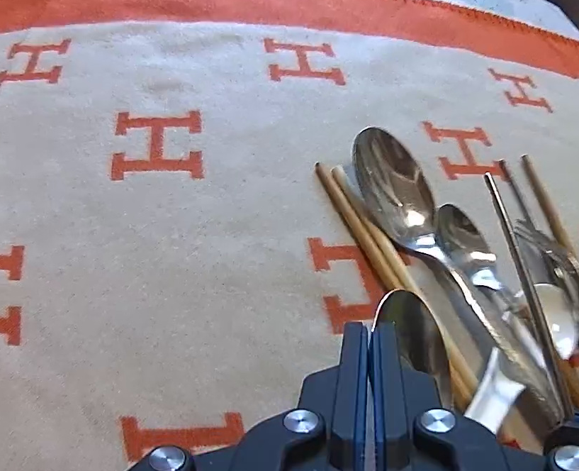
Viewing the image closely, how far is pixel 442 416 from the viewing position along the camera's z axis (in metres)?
0.078

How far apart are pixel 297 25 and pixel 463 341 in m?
0.229

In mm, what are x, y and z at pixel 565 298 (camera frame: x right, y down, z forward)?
(136, 33, 185)

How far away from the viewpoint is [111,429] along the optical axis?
14.0cm

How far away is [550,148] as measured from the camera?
262 millimetres

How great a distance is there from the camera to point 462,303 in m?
0.188

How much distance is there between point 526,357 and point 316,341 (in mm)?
92

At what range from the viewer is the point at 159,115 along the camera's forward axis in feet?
0.712

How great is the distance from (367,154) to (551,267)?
114 mm

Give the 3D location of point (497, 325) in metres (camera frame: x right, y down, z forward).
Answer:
(0.091, 0.041, 0.175)

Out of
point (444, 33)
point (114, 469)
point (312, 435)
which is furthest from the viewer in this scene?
point (444, 33)

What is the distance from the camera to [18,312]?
154 mm

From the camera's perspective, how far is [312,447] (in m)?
0.078

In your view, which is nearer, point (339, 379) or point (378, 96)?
point (339, 379)

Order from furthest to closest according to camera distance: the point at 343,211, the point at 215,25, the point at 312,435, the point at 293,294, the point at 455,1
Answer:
the point at 455,1, the point at 215,25, the point at 343,211, the point at 293,294, the point at 312,435

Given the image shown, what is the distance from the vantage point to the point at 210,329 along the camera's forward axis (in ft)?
0.546

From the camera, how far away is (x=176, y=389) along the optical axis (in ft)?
0.500

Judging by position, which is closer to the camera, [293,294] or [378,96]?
[293,294]

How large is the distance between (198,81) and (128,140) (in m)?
0.057

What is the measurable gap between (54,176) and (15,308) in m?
0.067

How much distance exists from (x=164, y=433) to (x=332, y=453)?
0.297 feet

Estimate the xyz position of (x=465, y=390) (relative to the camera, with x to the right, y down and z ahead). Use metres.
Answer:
(0.070, 0.065, 0.161)
